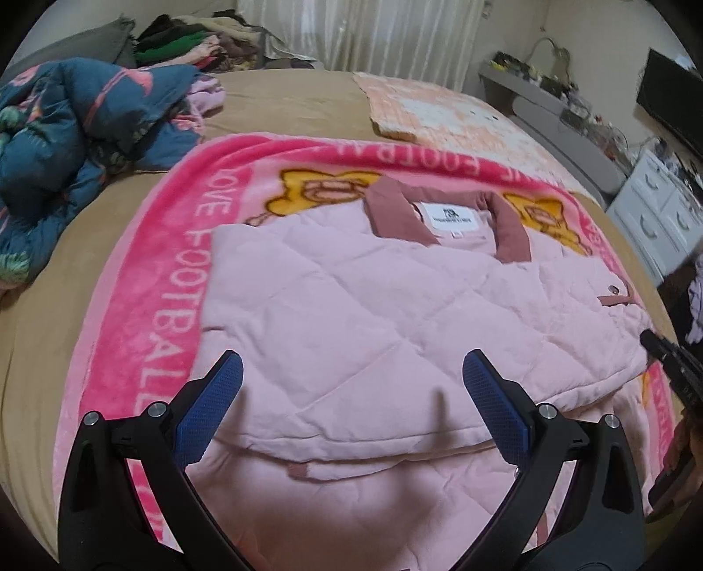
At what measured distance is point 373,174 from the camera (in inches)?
16.17

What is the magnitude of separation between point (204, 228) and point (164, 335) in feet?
0.496

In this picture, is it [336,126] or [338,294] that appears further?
[336,126]

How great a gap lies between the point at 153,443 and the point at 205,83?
0.846m

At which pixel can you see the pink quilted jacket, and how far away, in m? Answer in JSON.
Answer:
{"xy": [351, 308], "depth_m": 0.182}

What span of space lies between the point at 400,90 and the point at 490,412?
1195 millimetres

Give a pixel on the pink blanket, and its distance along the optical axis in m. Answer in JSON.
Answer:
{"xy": [145, 281], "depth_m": 0.255}

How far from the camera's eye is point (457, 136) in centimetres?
62.1

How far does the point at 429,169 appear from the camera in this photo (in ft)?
1.412

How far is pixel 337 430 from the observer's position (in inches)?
5.32

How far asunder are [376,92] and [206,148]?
73.5cm

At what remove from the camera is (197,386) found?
79 millimetres

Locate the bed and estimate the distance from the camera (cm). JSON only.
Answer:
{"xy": [285, 106], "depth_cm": 64.8}

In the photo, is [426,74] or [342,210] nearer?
[342,210]

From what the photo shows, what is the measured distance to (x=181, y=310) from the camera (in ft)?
0.791

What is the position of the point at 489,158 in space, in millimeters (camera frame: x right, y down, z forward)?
(340, -298, 558)

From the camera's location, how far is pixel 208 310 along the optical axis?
0.579 ft

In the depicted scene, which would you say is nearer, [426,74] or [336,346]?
[336,346]

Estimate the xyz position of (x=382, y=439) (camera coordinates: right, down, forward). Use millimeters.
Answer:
(17, 90, 133)

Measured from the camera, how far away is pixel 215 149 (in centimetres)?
38.9
